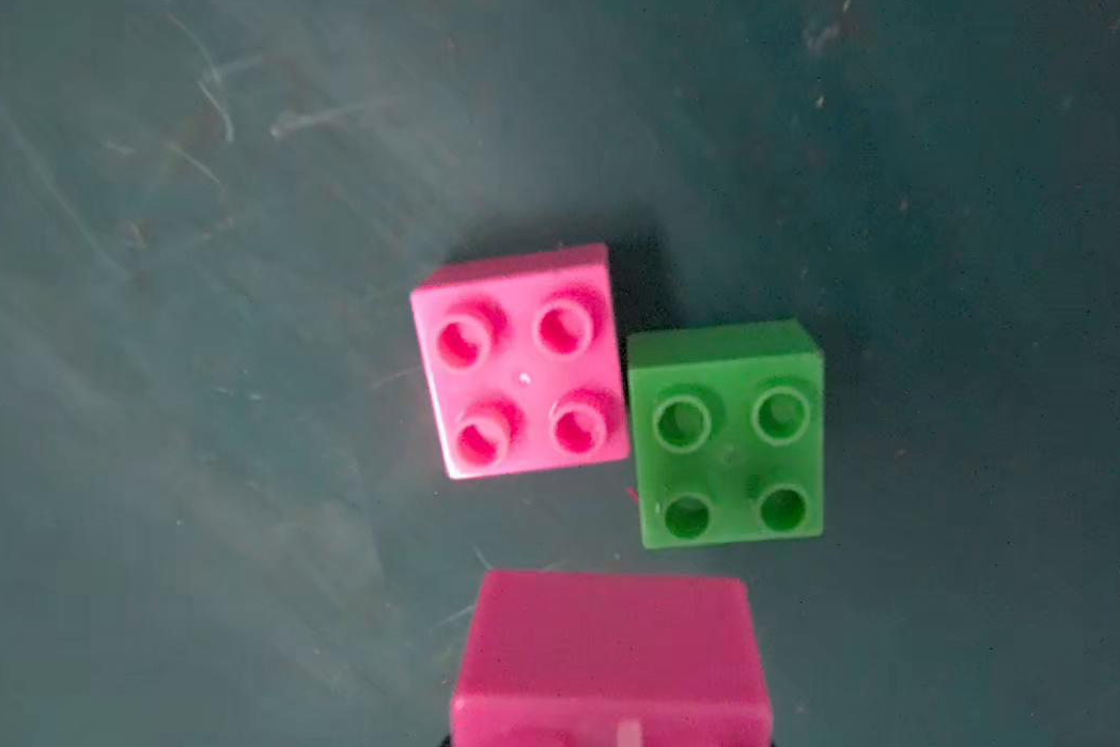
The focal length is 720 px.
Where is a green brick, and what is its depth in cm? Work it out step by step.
Location: (722, 387)
Opposite edges: (632, 442), (822, 426)
Apparent span = √((822 - 632)² + (442 - 426)²) = 191 px
Actual span ≈ 3.2 cm
Depth = focal length · actual span / apparent span = 720 · 3.2 / 191 = 12.1 cm
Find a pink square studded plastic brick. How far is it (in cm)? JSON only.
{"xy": [608, 712], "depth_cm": 7.3}
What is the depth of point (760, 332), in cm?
13.2
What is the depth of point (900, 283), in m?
0.136
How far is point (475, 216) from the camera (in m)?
0.133
